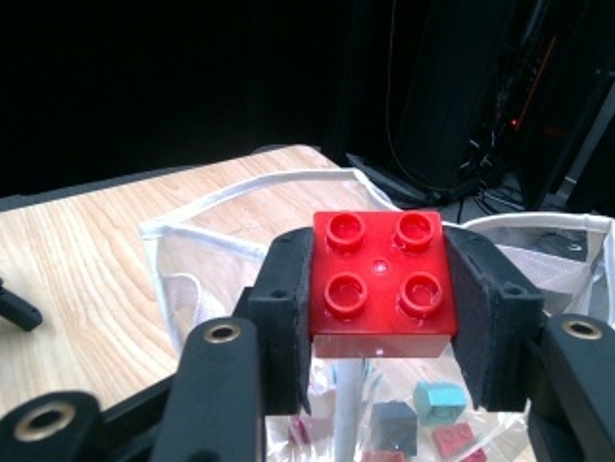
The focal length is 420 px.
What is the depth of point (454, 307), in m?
0.093
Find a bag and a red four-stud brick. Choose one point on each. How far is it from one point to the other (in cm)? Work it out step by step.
Bag: pixel (225, 260), depth: about 24.7 cm
Red four-stud brick: pixel (381, 276), depth: about 9.8 cm
Offset in the image plane: about 7.8 cm
Depth offset = 24.7 - 9.8 = 14.9 cm
Straight-line distance = sqrt(offset in the image plane^2 + depth offset^2) = sqrt(7.8^2 + 14.9^2) = 16.8 cm
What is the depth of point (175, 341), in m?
0.264
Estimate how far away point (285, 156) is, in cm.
67.6
